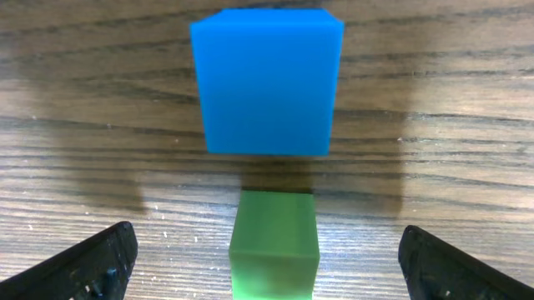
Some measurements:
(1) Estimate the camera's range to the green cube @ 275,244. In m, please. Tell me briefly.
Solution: Depth: 0.079 m.
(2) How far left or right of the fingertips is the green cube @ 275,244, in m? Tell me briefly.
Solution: Maybe 0.003 m to the right.
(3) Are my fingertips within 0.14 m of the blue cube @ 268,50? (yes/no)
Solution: yes
